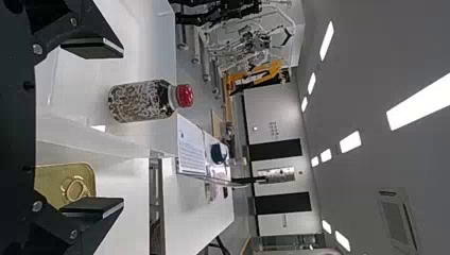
> What's the actual width across the red cap? Reply in plain English.
2.7 cm wide.
